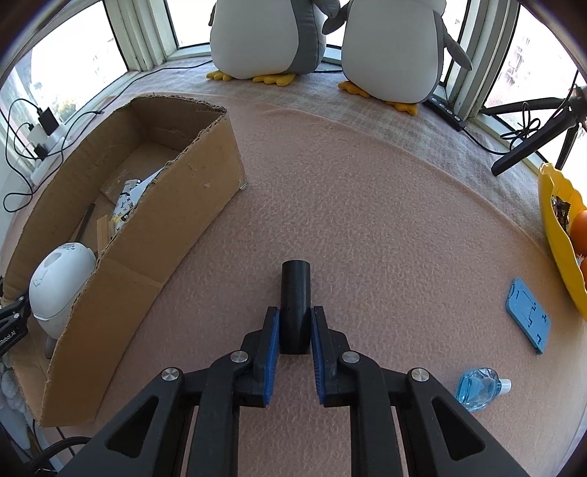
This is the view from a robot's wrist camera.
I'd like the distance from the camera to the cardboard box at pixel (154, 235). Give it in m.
0.103 m.
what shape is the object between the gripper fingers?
a cylinder
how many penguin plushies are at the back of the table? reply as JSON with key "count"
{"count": 2}
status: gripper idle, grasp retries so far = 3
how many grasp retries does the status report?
3 retries
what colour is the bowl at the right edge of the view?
The bowl is yellow.
